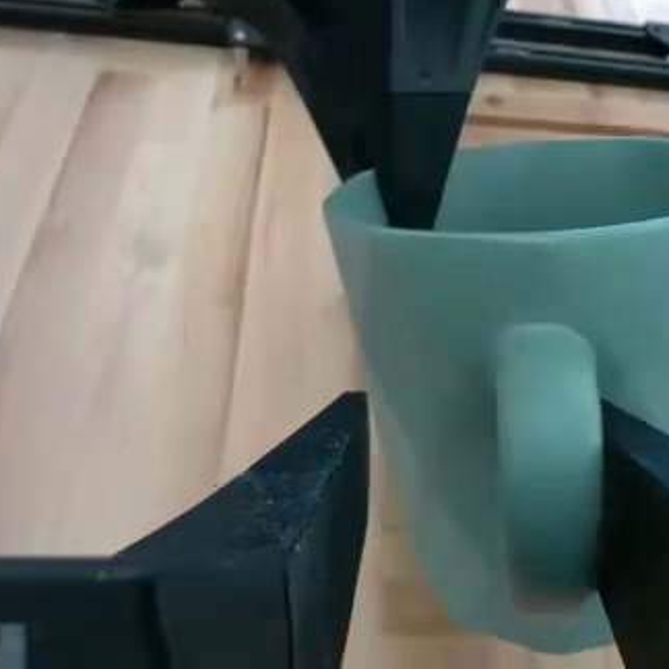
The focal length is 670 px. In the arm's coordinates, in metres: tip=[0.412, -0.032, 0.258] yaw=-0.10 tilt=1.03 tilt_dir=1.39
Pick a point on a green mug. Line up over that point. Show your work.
Green mug: pixel (564, 300)
Spot straight below the gripper: (474, 415)
Error right in the image ≈ 0.008 m
Error up in the image ≈ 0.006 m
Image right, in the arm's axes = (cos(yaw), sin(yaw)) = (cos(-0.10), sin(-0.10)) = (0.995, -0.100)
Image up, in the arm's axes = (-sin(yaw), cos(yaw)) = (0.100, 0.995)
Move = error right × image right + error up × image up = 0.008 × (0.995, -0.100) + 0.006 × (0.100, 0.995) = (0.009, 0.005) m
New position = tip + move = (0.412, -0.032) + (0.009, 0.005) = (0.421, -0.027) m
Distance to move = √(0.009² + 0.005²) = 0.010 m
Lined up to begin with (within 0.02 m)? 0.010 < 0.02, so yes
